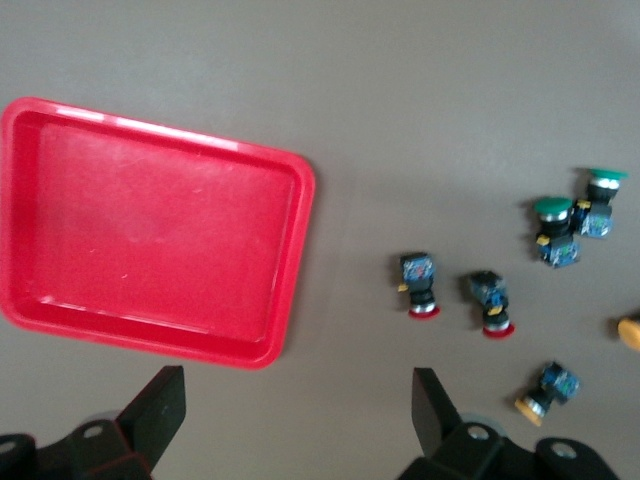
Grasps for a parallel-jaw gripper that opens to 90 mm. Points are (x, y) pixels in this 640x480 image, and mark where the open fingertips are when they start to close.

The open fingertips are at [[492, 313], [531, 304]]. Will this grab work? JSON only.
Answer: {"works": false, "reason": "finger_hits_object"}

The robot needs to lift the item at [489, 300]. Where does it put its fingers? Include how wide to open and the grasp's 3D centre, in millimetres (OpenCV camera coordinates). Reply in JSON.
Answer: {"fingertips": [[463, 294], [513, 312]], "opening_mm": 72, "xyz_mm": [208, 74, 486]}

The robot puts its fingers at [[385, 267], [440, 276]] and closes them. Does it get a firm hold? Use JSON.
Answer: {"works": true}

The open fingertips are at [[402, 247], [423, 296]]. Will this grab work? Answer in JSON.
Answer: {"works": false, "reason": "finger_hits_object"}

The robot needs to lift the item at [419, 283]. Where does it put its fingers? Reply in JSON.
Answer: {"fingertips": [[389, 289], [438, 278]]}

